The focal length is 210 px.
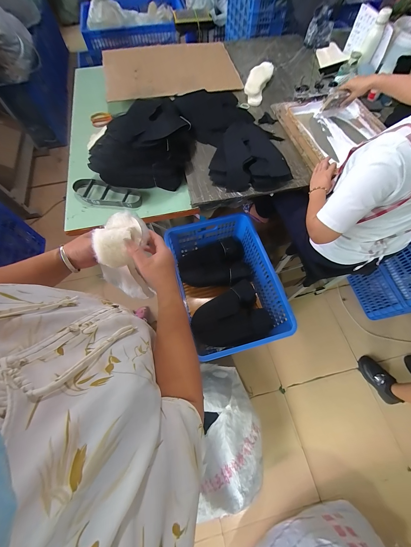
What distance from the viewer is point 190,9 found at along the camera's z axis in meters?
1.747

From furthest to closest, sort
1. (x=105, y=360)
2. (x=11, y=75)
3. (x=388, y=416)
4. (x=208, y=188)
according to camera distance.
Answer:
1. (x=11, y=75)
2. (x=388, y=416)
3. (x=208, y=188)
4. (x=105, y=360)

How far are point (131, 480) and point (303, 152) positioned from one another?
3.542 ft

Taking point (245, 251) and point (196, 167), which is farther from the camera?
point (245, 251)

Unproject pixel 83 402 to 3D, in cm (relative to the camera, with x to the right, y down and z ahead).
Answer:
(-11.5, 12.1, 19.6)

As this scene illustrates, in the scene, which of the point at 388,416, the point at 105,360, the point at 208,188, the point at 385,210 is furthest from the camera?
the point at 388,416

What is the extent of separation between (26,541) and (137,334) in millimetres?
218

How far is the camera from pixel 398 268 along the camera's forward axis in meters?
1.107

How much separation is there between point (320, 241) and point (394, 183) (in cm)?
20.5

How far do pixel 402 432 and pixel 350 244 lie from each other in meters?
1.185

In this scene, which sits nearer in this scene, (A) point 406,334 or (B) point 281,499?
(B) point 281,499

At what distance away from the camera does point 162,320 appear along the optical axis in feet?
1.233

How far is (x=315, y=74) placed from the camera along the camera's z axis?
98.0 centimetres

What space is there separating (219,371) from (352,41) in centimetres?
189.0

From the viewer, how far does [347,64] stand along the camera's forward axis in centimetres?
103.0

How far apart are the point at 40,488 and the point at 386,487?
1.598 metres

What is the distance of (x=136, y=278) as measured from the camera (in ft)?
1.512

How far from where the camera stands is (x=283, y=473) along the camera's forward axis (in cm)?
106.6

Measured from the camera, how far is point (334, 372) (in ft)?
4.078

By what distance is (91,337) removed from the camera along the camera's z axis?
274mm

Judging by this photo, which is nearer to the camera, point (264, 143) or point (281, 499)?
point (264, 143)

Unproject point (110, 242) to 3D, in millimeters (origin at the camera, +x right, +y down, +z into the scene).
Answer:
(-178, -58, 388)

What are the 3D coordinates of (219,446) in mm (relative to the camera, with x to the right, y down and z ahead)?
(61, 771, 925)
